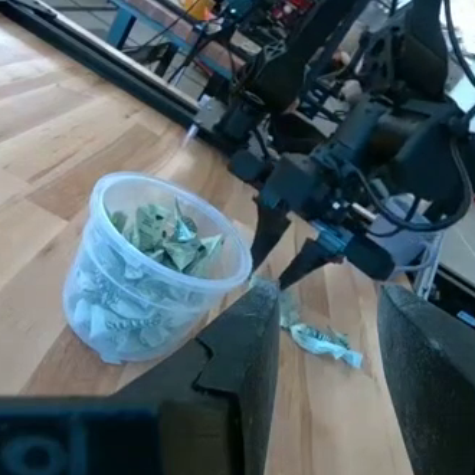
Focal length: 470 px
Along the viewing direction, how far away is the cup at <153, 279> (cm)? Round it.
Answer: 25 cm
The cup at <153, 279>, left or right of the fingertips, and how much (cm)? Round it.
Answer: 8 cm to the left
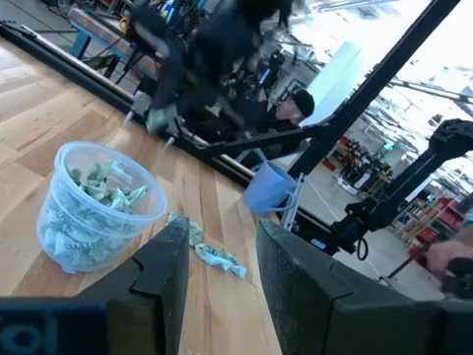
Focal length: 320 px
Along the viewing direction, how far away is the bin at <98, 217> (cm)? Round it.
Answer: 25 cm
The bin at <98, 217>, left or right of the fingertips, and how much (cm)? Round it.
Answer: 9 cm to the left
